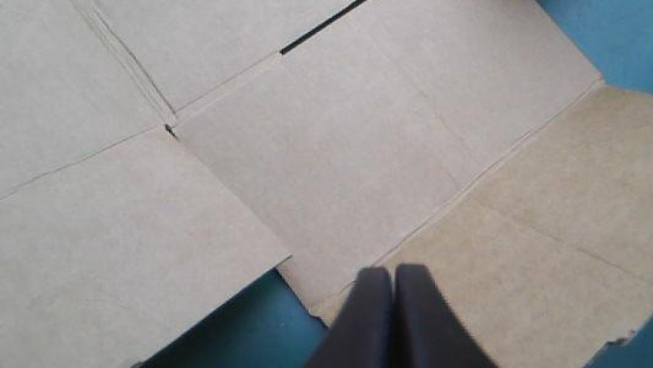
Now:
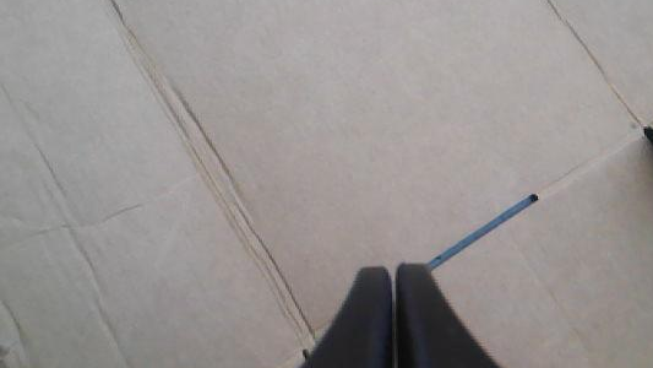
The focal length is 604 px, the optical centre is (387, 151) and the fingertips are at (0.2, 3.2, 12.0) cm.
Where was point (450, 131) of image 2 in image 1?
out of view
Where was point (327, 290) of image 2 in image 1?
[186, 75]
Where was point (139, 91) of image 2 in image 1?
out of view
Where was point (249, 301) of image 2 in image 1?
[109, 88]
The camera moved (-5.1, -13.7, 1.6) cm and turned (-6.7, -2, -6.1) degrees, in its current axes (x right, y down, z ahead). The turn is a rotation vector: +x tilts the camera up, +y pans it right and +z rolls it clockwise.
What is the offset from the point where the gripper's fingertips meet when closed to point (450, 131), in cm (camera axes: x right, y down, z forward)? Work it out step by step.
In image 1: out of view, so can't triangulate
Estimated depth ≈ 28.1 cm
Right of the camera = (x - centre x) * depth / focal length = (450 - 387) * 28.1 / 604 = 2.9 cm
Down from the camera = (y - centre y) * depth / focal length = (131 - 151) * 28.1 / 604 = -0.9 cm
From the fingertips = (right, down, depth) - fingertips = (2.9, -0.9, 28.1) - (0.2, 3.2, 12.0) = (2.7, -4.1, 16.1) cm
Would the fingertips close on that exact spot? no
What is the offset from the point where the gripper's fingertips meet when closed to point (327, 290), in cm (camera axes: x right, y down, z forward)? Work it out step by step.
In image 1: (186, 75)
Lens distortion: small
Without the rotation = (186, 75) rotated by (6.7, 2, 6.1) degrees = (218, -17)
Disparity in y = -17 - 290 = -307 px
Pixels from centre = -17 - 151 = -168 px
Depth = (focal length * move down - pixels from centre * move ahead) / disparity = (604 * (-13.7) - (-168) * 1.6) / (-307) = (-8274.8 - (-268.8)) / (-307) = -8006 / (-307) = 26.1 cm
Right of the camera = (x - centre x) * depth / focal length = (327 - 387) * 26.1 / 604 = -2.6 cm
Down from the camera = (y - centre y) * depth / focal length = (290 - 151) * 26.1 / 604 = 6.0 cm
From the fingertips = (right, down, depth) - fingertips = (-2.6, 6.0, 26.1) - (0.2, 3.2, 12.0) = (-2.8, 2.8, 14.1) cm
Would the fingertips close on that exact spot? no
